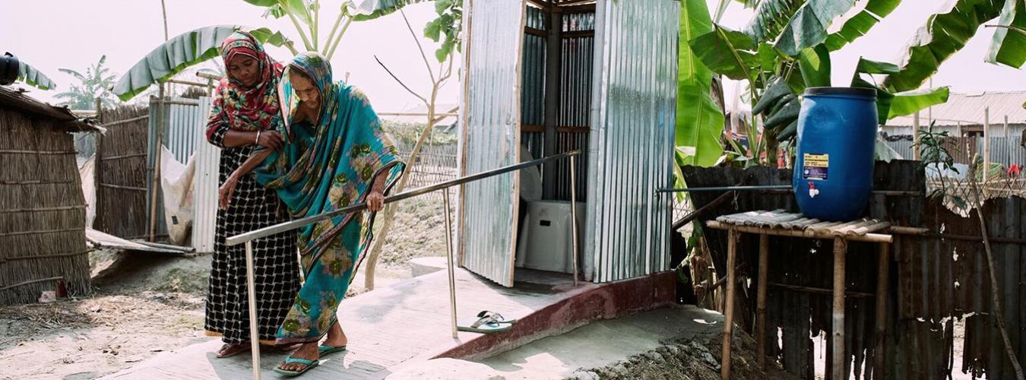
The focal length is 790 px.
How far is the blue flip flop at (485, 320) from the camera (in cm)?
468.8
